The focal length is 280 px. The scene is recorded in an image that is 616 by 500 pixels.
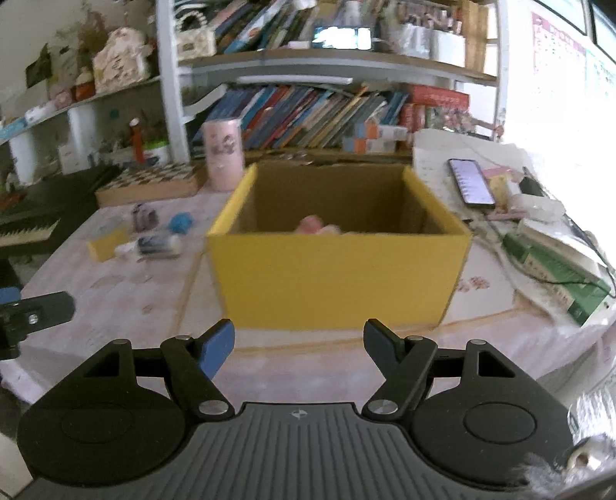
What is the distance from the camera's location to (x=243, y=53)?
582mm

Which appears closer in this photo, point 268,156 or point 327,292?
point 327,292

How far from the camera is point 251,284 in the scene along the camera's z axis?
0.264 meters

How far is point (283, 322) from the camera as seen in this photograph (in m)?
0.292

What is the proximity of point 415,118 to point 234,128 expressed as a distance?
0.535 m

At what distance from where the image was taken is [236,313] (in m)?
0.289

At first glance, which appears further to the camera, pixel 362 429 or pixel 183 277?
pixel 183 277

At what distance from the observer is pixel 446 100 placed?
0.712 m

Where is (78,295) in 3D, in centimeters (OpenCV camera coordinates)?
(-33.3, 6.1, 34.5)

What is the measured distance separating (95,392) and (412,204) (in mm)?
396

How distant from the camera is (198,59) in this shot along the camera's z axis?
581 millimetres

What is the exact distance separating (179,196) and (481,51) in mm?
967

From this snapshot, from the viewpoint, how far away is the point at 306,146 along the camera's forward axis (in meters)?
0.794

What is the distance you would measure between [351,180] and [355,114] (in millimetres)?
444

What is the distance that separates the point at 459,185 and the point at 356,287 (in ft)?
1.387

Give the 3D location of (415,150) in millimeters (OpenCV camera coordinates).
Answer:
(285, -250, 614)

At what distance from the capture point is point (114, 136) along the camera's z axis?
2.740 ft

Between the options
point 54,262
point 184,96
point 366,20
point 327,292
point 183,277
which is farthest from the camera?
point 184,96

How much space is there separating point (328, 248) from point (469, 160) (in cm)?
54.5

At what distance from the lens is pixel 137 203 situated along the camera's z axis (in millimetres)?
619

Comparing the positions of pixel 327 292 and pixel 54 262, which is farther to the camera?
pixel 54 262

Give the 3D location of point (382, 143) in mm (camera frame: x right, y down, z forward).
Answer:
(238, -312, 737)

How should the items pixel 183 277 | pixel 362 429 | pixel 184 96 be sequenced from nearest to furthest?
pixel 362 429, pixel 183 277, pixel 184 96
